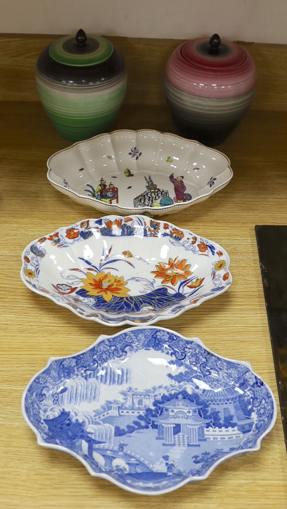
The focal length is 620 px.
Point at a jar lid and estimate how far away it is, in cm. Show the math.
Pixel: (81, 50)
Endpoints: (49, 51), (113, 49)
Apparent size = sqrt((113 - 49)**2 + (51 - 49)**2) = 64 px
Real size ~ 9.5 cm
Distance from the camera = focal length * real size / apparent size = 620 * 9.5 / 64 = 92.0 cm
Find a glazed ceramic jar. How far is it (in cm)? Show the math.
Pixel: (81, 85)
Endpoints: (80, 30), (82, 139)
Apparent size = sqrt((82 - 80)**2 + (139 - 30)**2) = 109 px
Real size ~ 16.2 cm
Distance from the camera = focal length * real size / apparent size = 620 * 16.2 / 109 = 92.1 cm
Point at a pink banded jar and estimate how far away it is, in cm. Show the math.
Pixel: (209, 87)
Endpoints: (202, 142), (216, 33)
Apparent size = sqrt((216 - 202)**2 + (142 - 33)**2) = 110 px
Real size ~ 16.6 cm
Distance from the camera = focal length * real size / apparent size = 620 * 16.6 / 110 = 93.6 cm
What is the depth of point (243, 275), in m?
0.84
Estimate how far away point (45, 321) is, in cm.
78.0
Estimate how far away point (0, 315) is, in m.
0.78
